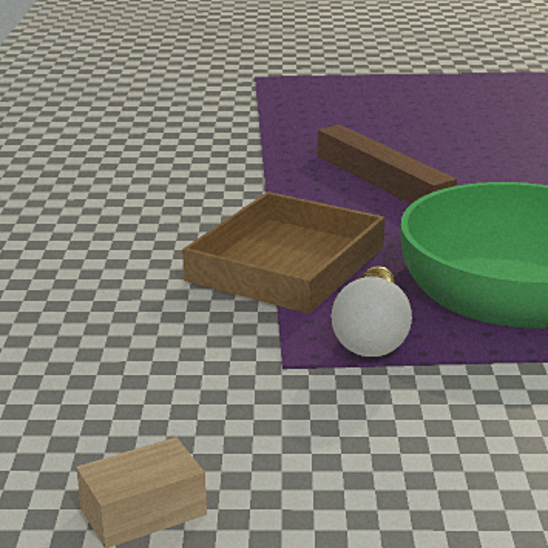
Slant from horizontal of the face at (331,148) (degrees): 90 degrees
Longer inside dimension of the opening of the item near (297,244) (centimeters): 7.2 cm
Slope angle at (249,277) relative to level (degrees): 90 degrees
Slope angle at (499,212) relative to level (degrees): 72 degrees
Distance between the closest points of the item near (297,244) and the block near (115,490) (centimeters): 12.2 cm
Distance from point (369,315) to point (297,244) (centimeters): 11.6 cm
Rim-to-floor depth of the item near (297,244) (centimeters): 1.4 cm
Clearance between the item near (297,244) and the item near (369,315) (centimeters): 1.9 cm
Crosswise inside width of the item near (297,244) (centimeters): 6.0 cm
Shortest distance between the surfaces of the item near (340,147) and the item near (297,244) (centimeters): 4.7 cm
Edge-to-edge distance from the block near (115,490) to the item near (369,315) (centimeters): 9.2 cm
